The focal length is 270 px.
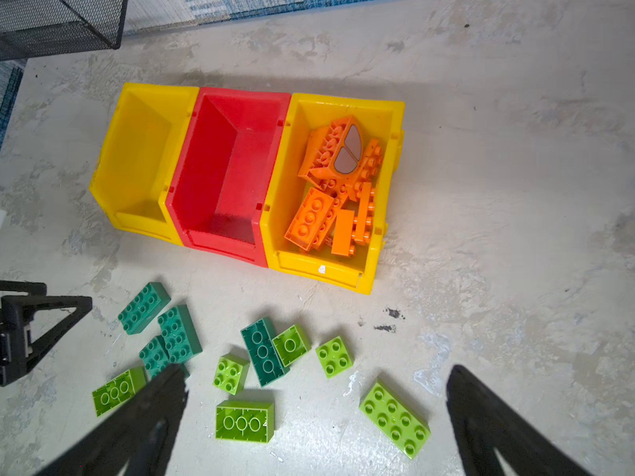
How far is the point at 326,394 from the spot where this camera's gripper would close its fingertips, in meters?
0.24

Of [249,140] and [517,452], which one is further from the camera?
[249,140]

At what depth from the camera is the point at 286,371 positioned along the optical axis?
30.3 centimetres

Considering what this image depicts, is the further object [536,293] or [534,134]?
[534,134]

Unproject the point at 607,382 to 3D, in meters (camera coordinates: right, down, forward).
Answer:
(0.270, 0.126, 0.253)

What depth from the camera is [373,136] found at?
1.003 ft

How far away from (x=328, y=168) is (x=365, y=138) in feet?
0.25

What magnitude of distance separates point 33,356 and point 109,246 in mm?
206

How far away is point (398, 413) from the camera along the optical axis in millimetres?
270

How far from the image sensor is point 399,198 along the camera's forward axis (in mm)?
324

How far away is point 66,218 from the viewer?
44.2 centimetres

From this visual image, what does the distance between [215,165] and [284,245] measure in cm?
14.7

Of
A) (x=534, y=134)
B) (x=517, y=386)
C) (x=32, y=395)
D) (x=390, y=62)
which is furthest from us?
(x=32, y=395)

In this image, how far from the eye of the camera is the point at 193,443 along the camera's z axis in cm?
33.2

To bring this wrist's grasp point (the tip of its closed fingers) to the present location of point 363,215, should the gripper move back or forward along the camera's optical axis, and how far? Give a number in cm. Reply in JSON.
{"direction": "forward", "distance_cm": 19.9}

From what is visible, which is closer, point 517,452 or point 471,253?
point 517,452

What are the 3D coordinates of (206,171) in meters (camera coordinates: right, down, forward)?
(-0.143, -0.080, 0.344)

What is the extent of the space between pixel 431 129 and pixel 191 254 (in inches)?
13.87

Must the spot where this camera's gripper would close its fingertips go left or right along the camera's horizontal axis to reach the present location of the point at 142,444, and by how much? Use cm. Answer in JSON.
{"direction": "left", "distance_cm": 4.7}

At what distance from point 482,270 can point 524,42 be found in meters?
0.27

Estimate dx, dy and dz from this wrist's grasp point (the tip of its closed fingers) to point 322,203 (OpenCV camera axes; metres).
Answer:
(0.008, -0.087, 0.216)

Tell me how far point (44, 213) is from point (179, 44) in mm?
356

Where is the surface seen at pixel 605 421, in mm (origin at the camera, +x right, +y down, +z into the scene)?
(263, 157, 249)

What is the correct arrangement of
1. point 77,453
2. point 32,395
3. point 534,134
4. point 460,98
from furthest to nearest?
point 32,395
point 460,98
point 534,134
point 77,453

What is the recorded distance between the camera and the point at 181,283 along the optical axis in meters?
0.37

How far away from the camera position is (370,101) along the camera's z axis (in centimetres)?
26.8

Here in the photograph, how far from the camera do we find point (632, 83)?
28.9 cm
